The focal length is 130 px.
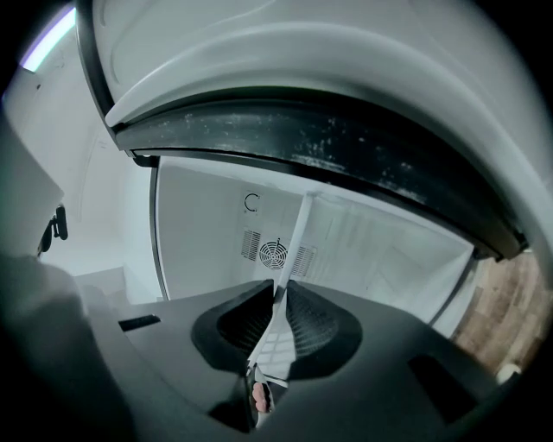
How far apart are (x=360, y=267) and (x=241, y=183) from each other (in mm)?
355

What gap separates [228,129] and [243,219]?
0.984ft

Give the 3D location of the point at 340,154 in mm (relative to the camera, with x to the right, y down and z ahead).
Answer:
(23, -23, 41)

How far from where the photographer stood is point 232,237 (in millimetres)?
338

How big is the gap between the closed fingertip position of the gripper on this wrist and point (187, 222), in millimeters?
166

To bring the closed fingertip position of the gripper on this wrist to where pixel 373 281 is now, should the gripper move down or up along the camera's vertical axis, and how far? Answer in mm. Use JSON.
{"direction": "down", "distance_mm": 88}

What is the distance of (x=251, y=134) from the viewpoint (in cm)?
4.2

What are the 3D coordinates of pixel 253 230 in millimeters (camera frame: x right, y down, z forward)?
(-60, 30, 331)

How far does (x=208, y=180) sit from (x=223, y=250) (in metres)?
0.18

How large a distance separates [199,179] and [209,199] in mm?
45

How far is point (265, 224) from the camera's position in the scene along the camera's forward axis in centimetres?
31.9

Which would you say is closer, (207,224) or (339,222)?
(207,224)

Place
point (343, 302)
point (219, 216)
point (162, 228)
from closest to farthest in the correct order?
point (343, 302) < point (162, 228) < point (219, 216)

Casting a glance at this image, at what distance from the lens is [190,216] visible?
18.8cm

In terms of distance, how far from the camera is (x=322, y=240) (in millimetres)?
294

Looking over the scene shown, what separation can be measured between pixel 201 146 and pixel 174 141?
0.66 inches

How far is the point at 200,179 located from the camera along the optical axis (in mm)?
183

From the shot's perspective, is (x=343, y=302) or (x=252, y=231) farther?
(x=252, y=231)

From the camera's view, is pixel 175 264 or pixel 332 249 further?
pixel 332 249

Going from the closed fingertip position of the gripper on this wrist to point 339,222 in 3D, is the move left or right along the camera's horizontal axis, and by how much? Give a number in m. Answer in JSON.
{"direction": "right", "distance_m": 0.147}

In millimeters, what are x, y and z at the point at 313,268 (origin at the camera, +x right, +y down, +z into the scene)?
(91, 123, 310)

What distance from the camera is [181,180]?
15.6cm

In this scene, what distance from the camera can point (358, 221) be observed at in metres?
0.26

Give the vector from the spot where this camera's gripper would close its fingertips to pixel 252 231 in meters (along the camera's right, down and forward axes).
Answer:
(-0.055, -0.021, 0.225)

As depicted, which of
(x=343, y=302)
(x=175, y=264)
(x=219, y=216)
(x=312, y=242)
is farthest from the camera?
(x=312, y=242)

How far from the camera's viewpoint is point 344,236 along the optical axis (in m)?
0.28

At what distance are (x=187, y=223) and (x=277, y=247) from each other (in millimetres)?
208
